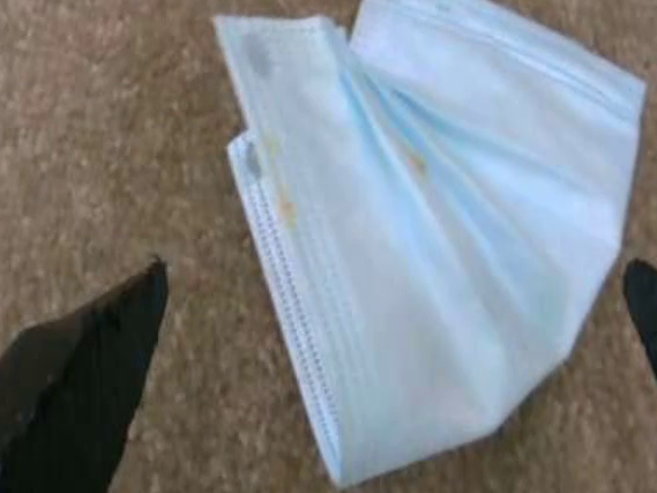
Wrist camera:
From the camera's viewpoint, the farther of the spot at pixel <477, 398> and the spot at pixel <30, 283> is the spot at pixel <30, 283>.
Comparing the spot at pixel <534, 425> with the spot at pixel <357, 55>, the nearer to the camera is the spot at pixel <534, 425>.
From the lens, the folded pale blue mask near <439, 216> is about 14 centimeters away.
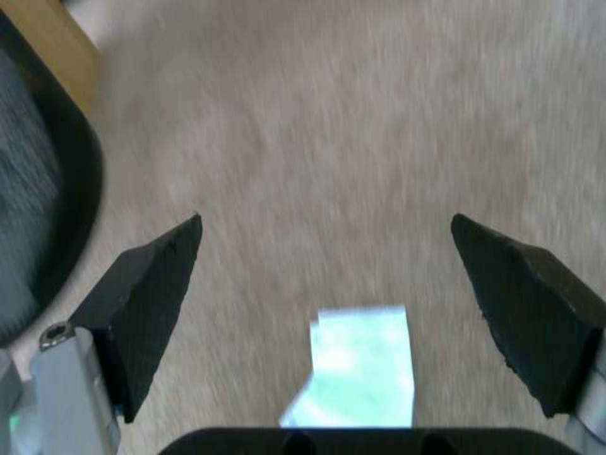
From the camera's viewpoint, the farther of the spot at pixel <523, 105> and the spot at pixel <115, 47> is the spot at pixel <115, 47>.
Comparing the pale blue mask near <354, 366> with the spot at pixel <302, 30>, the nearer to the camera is the pale blue mask near <354, 366>.
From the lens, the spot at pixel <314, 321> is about 32 centimeters away.
